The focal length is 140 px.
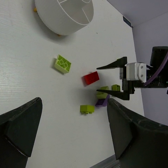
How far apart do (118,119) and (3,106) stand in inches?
9.85

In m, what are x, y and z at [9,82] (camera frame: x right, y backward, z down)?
(-0.158, -0.284, -0.003)

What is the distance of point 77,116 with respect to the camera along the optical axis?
1.348 ft

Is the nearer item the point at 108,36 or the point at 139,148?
the point at 139,148

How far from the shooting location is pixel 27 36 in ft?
1.089

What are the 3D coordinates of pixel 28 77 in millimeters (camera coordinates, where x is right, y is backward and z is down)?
(-130, -318, -14)

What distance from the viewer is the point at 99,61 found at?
543 mm

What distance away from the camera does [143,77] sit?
32.0 centimetres

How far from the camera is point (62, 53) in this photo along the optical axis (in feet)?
1.344

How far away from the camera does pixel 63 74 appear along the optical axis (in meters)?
0.400

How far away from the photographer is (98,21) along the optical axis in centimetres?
59.3

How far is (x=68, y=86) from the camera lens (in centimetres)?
40.6

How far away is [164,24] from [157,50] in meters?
0.572

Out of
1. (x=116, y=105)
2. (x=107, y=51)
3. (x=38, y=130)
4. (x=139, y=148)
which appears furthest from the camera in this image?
(x=107, y=51)

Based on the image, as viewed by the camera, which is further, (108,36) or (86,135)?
(108,36)

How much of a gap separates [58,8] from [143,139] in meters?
0.321

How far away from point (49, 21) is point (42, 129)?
265 mm
